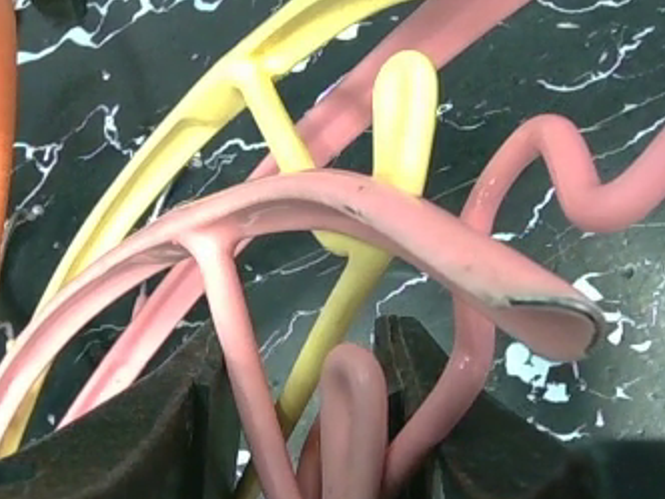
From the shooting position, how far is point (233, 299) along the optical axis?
122mm

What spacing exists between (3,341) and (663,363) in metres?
0.249

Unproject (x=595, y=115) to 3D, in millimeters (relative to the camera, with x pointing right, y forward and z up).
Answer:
(87, 257, 44)

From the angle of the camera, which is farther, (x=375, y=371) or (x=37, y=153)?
(x=37, y=153)

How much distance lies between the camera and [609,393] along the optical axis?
0.248 m

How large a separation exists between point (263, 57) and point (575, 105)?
0.153 m

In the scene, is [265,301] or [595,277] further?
[265,301]

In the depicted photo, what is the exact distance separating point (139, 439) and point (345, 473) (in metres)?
0.027

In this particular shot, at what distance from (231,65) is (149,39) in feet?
0.614

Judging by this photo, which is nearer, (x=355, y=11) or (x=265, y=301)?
(x=355, y=11)

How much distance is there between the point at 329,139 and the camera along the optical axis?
154 millimetres

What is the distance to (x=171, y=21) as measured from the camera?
0.311 meters

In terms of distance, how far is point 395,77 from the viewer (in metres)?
0.104

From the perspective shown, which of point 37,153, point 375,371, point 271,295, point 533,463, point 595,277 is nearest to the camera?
point 533,463

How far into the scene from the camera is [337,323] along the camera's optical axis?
0.389 feet

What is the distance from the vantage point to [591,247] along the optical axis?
10.00 inches

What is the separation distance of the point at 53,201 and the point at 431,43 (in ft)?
0.758

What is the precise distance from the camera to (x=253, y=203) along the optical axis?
11.5 centimetres

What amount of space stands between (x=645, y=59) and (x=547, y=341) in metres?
0.204

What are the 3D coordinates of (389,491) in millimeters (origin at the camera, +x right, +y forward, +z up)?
(7, 97, -30)

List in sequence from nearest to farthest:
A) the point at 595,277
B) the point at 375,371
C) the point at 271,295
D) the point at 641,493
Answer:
the point at 641,493 → the point at 375,371 → the point at 595,277 → the point at 271,295

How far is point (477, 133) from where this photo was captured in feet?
0.883

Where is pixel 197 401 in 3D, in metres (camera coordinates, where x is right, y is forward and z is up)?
(-0.017, 0.099, -0.019)
